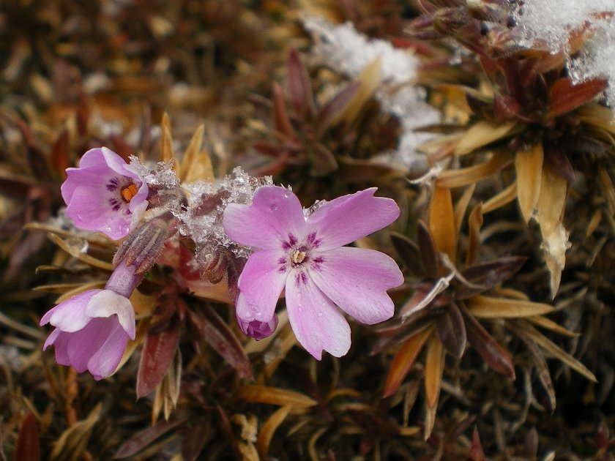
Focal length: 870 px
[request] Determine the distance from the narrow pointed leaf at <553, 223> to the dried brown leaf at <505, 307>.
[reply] about 0.010 m
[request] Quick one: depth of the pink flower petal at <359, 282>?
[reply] about 0.083 m
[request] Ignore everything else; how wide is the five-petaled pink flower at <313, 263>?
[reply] about 0.018 m
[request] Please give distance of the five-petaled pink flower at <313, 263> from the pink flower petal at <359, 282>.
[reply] about 0.005 m
